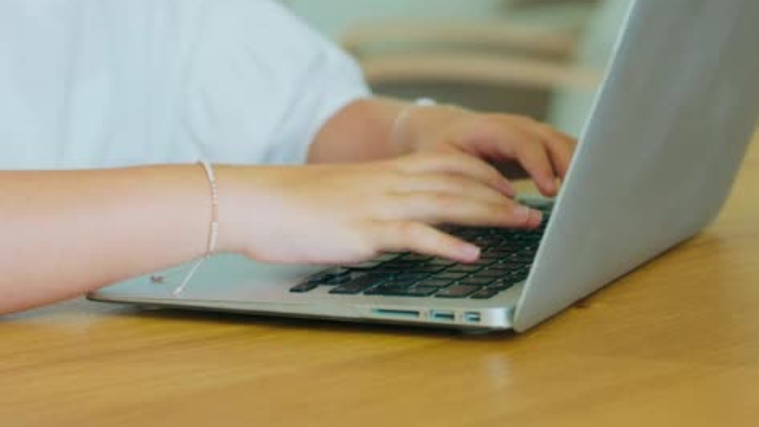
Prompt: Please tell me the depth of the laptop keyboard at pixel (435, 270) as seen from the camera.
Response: Around 1184 millimetres

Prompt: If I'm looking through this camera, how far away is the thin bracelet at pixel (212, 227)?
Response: Around 1210 millimetres

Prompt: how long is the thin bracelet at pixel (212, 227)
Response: Around 72 millimetres

